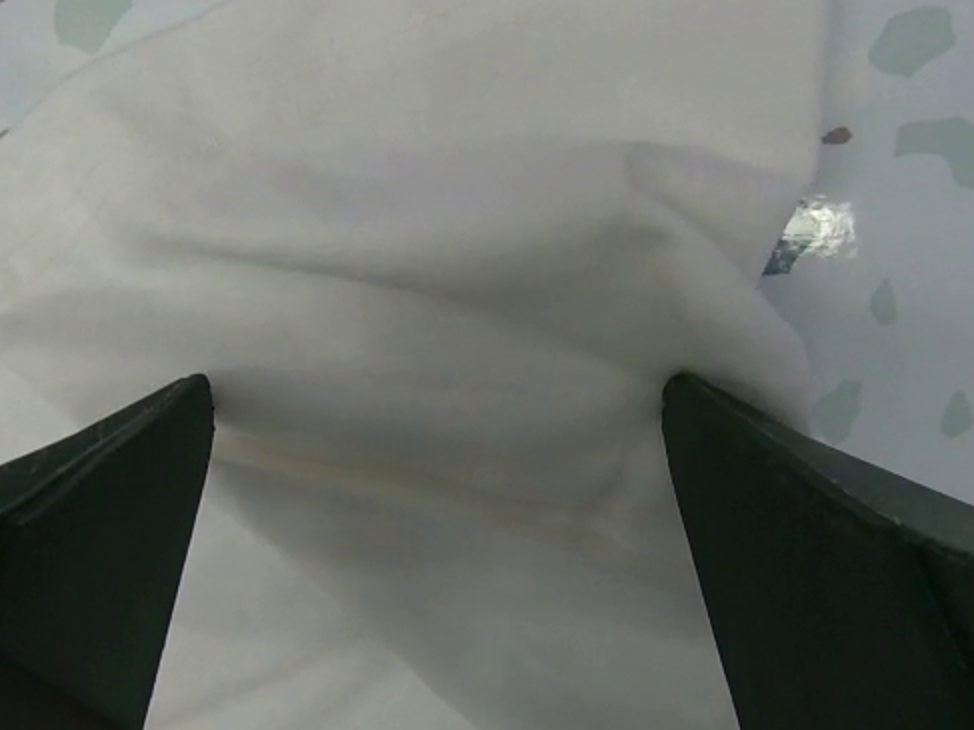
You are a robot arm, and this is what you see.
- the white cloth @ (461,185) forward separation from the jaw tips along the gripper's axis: 3 centimetres
